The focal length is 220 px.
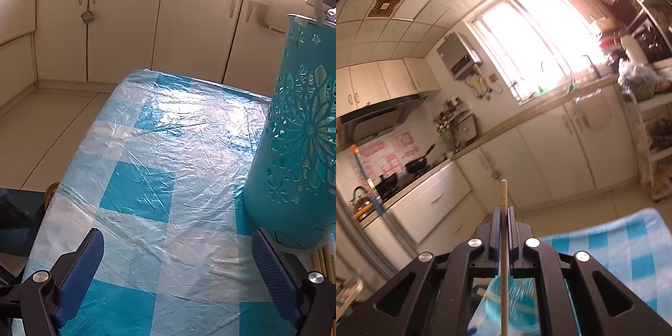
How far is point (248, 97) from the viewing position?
1.152 feet

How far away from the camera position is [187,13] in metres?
0.846

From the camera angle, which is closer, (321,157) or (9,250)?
(321,157)

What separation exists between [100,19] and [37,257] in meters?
1.139

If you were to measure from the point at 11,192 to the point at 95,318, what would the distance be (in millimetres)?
711

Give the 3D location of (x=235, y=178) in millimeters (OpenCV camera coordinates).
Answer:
(66, 10, 213)

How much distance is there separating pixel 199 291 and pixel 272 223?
0.077m

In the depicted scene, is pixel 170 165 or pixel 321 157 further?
pixel 170 165

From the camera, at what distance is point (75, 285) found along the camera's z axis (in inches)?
3.02

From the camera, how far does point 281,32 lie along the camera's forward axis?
793 millimetres

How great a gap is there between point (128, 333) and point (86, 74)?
4.177ft

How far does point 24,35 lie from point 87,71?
0.456 meters

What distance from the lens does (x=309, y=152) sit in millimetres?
111

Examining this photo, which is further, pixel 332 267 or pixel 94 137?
pixel 94 137

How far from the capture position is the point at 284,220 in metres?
0.147

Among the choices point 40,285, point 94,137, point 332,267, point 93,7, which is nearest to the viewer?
point 40,285

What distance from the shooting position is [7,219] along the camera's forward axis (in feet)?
1.338

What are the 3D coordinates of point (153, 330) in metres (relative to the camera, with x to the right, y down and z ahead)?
(-0.009, 0.094, 0.105)

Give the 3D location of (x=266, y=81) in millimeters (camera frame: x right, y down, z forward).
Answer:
(492, -441, 994)

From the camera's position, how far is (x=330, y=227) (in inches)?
5.20

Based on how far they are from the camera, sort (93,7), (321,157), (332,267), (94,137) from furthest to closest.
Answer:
(93,7) → (94,137) → (332,267) → (321,157)

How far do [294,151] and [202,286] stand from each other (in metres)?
0.104

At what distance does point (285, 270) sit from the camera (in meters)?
0.074
